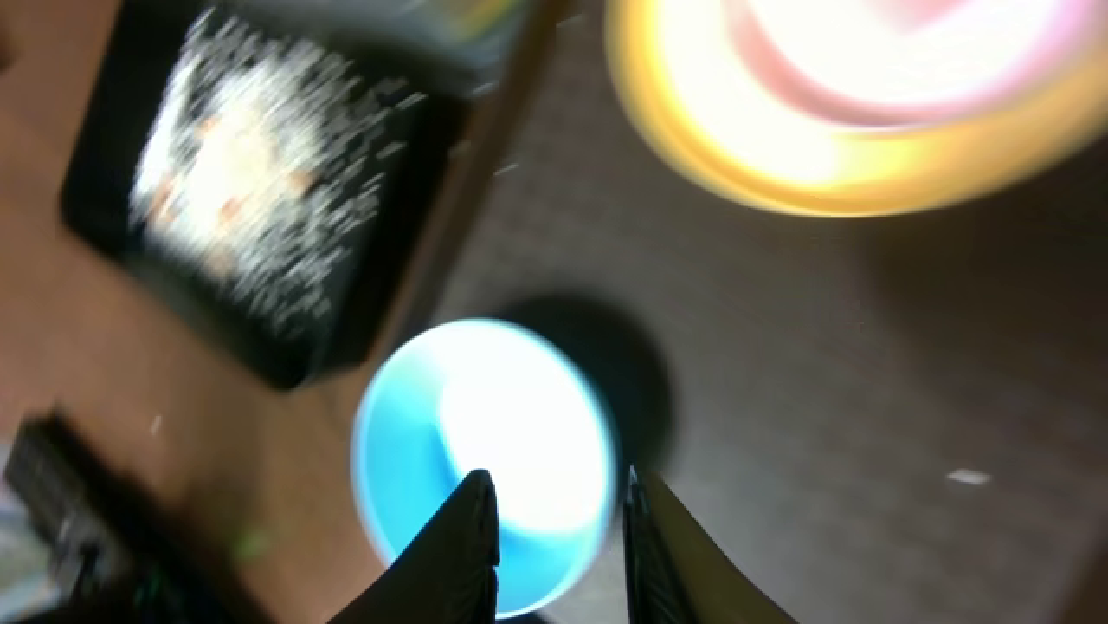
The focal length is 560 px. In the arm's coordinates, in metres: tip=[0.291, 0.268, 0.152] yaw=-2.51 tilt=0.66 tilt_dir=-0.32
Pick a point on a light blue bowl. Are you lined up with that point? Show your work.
Light blue bowl: pixel (478, 366)
Spot straight below the gripper: (703, 424)
Offset right in the image ~ -0.104 m
Offset up in the image ~ 0.024 m
Image right, in the arm's axes = (cos(yaw), sin(yaw)) = (cos(-2.51), sin(-2.51)) = (-0.807, -0.590)
Image up, in the arm's axes = (-sin(yaw), cos(yaw)) = (0.590, -0.807)
Move = offset right * image right + offset up * image up = -0.104 * (-0.807, -0.590) + 0.024 * (0.590, -0.807) = (0.098, 0.042) m
New position = tip + move = (0.291, 0.268) + (0.098, 0.042) = (0.389, 0.310) m
Distance to move = sqrt(0.098**2 + 0.042**2) = 0.107 m
Lined up (within 0.02 m)? 0.107 >= 0.02, so no
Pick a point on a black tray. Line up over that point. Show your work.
Black tray: pixel (289, 361)
Spot straight below the gripper: (703, 424)
Offset right in the image ~ -0.239 m
Offset up in the image ~ 0.026 m
Image right, in the arm's axes = (cos(yaw), sin(yaw)) = (cos(-2.51), sin(-2.51)) = (-0.807, -0.590)
Image up, in the arm's axes = (-sin(yaw), cos(yaw)) = (0.590, -0.807)
Move = offset right * image right + offset up * image up = -0.239 * (-0.807, -0.590) + 0.026 * (0.590, -0.807) = (0.208, 0.120) m
New position = tip + move = (0.291, 0.268) + (0.208, 0.120) = (0.499, 0.388) m
Distance to move = sqrt(0.208**2 + 0.120**2) = 0.240 m
Lined up before the move (within 0.02 m)? 0.240 >= 0.02, so no
